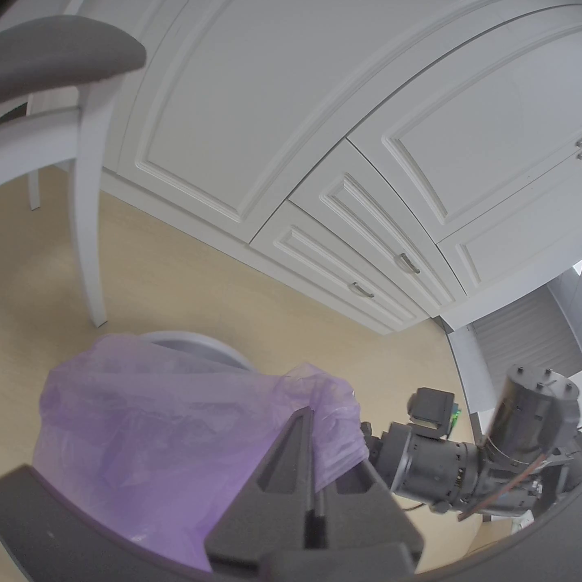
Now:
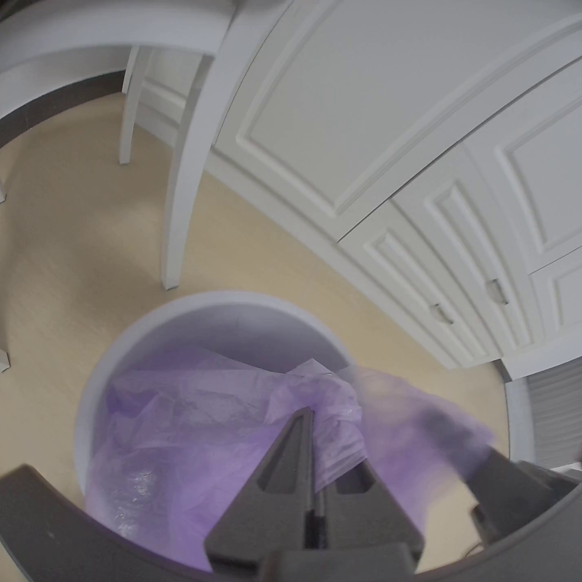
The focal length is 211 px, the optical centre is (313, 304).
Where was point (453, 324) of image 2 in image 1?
[374, 297]
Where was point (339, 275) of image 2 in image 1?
[258, 273]
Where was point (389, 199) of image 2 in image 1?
[286, 199]
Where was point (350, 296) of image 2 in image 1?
[272, 290]
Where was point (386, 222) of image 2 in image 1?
[289, 220]
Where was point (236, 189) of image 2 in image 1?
[144, 210]
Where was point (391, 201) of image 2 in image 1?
[289, 201]
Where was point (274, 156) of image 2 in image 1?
[173, 174]
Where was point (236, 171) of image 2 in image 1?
[142, 193]
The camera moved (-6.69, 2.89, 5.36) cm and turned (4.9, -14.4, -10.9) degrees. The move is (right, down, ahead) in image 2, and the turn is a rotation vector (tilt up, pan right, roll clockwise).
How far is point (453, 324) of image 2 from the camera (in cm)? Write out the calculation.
Same point in image 1: (374, 297)
Lens distortion: too large to triangulate
Depth ≈ 62.4 cm
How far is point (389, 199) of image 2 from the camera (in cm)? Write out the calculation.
Same point in image 1: (286, 199)
Lens distortion: too large to triangulate
Depth ≈ 41.4 cm
